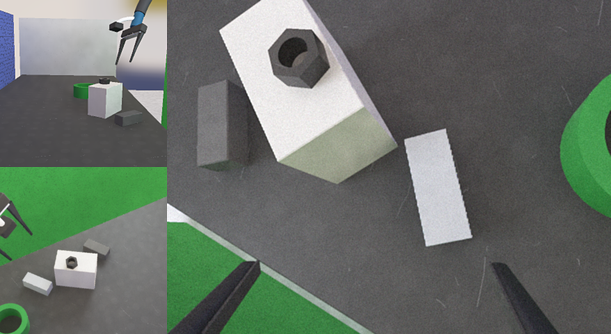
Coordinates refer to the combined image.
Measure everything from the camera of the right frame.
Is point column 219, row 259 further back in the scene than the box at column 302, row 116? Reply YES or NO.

YES

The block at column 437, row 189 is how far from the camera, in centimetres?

roughly 24.7 centimetres

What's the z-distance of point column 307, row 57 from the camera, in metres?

roughly 0.201 metres

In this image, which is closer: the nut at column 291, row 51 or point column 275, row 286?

the nut at column 291, row 51

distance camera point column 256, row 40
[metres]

roughly 0.236 metres

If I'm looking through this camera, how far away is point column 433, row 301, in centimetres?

roughly 26.4 centimetres

